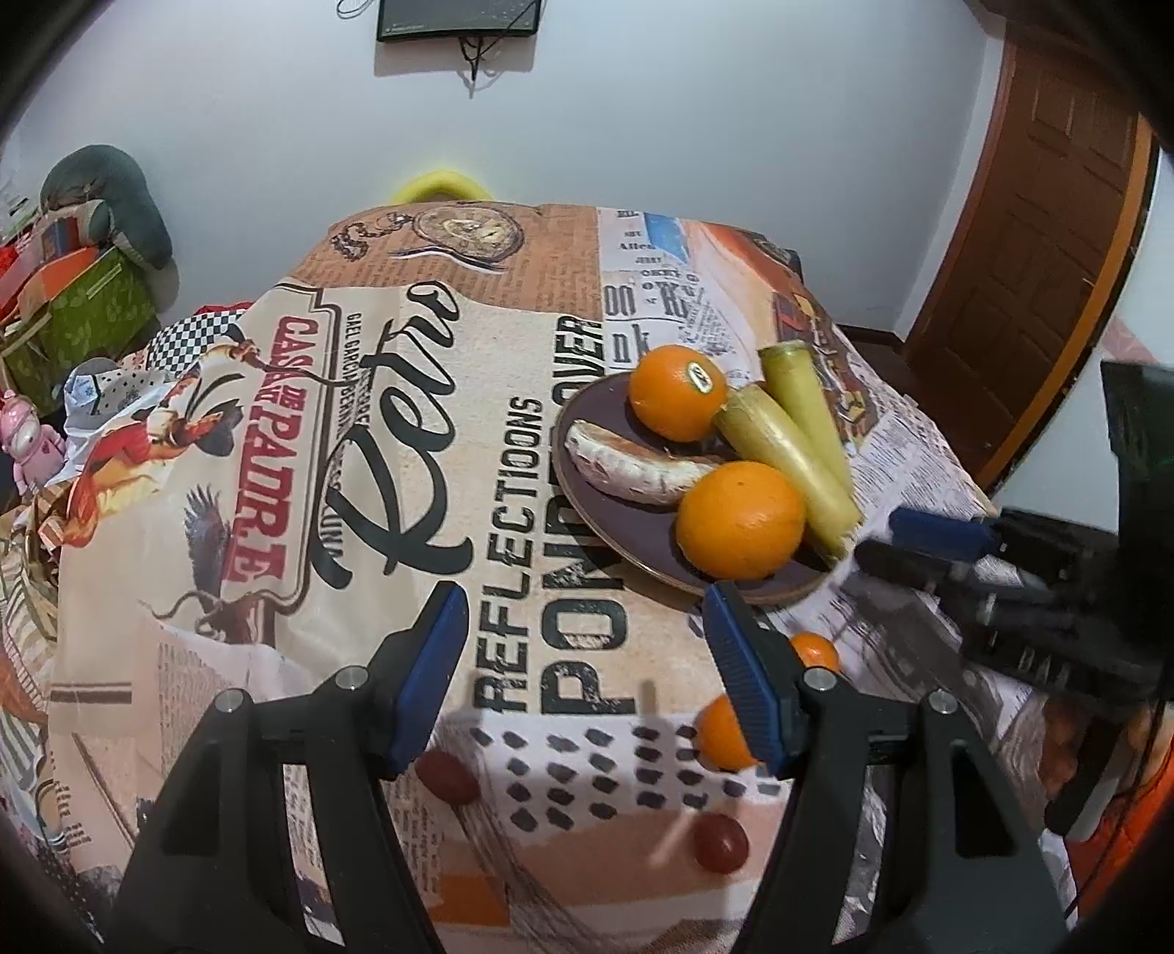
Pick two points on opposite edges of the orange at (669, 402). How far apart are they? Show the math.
Real size ≈ 5.8 cm
Edge pixels: (654, 432), (696, 352)
Apparent size = √((696 - 654)² + (432 - 352)²) = 90 px
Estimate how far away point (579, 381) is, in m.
0.334
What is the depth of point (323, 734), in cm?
5.6
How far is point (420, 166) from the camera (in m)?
0.950
